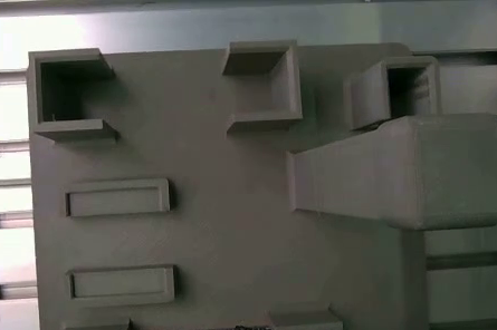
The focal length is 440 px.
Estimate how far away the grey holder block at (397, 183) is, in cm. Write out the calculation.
Real size ≈ 2.8 cm
Edge pixels: (396, 119), (399, 227)
Size in pixels = √((399 − 396)² + (227 − 119)²) = 108 px
Distance from the camera = focal length × real size / size in pixels = 440 × 2.8 / 108 = 11.4 cm
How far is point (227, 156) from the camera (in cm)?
24.4
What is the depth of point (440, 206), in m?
0.11
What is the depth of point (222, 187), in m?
0.24
